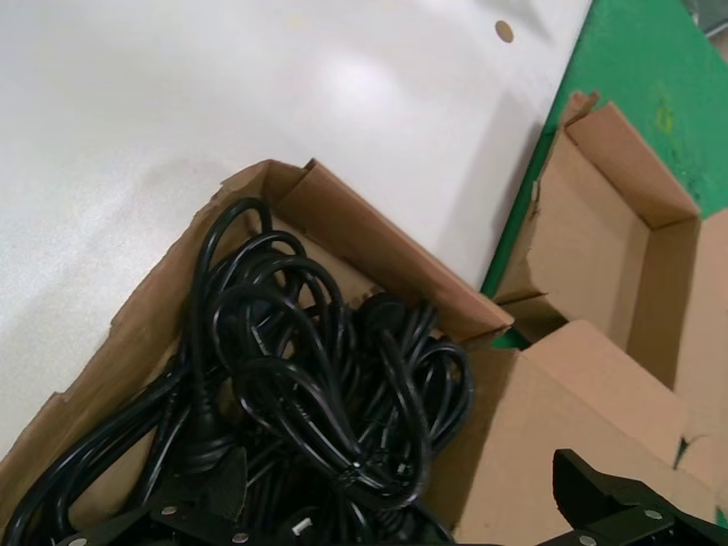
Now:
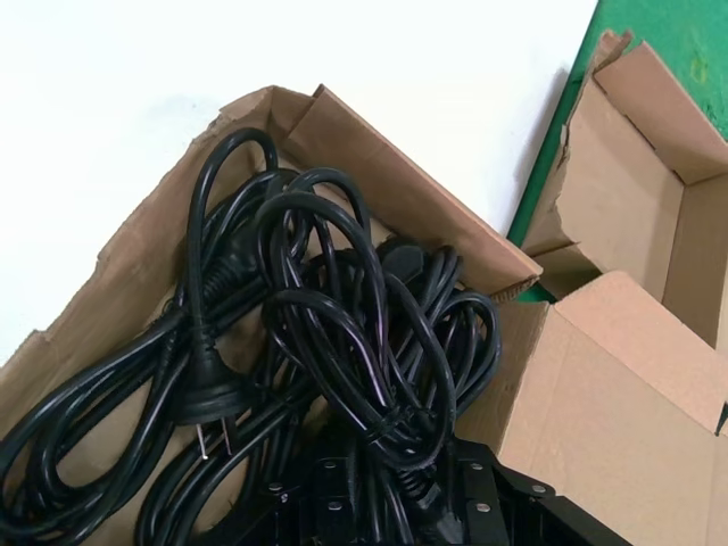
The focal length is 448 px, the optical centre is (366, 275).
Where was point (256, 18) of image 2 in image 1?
[253, 86]
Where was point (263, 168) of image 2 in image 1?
[259, 231]
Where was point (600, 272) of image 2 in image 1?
[565, 320]
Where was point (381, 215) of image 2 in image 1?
[367, 269]
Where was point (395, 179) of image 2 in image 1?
[378, 240]
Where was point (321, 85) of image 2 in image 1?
[312, 160]
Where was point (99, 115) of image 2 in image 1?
[109, 181]
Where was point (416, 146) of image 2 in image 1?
[400, 200]
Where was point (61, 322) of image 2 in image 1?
[78, 384]
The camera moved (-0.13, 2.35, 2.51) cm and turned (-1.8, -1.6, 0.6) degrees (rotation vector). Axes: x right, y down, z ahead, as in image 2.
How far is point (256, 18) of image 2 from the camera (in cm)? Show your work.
Match in image 1: (253, 86)
Lens distortion: small
Corrected for the turn = (253, 86) rotated by (1.8, 1.6, -0.6) degrees = (263, 72)
Parallax in y = 72 − 18 = 54 px
Pixels from centre = 72 − 275 = -203 px
Depth = (focal length × move down − pixels from centre × move ahead) / parallax = (448 × 2.35 − (-203) × 2.51) / 54 = (1052.8 − (-509.53)) / 54 = 1562.33 / 54 = 28.9 cm
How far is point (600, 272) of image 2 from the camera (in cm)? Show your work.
Match in image 1: (565, 320)
Lens distortion: small
Corrected for the turn = (565, 320) rotated by (1.8, 1.6, -0.6) degrees = (580, 304)
Parallax in y = 304 − 272 = 32 px
Pixels from centre = 304 − 275 = 29 px
Depth = (focal length × move down − pixels from centre × move ahead) / parallax = (448 × 2.35 − 29 × 2.51) / 32 = (1052.8 − 72.79) / 32 = 980.01 / 32 = 30.6 cm
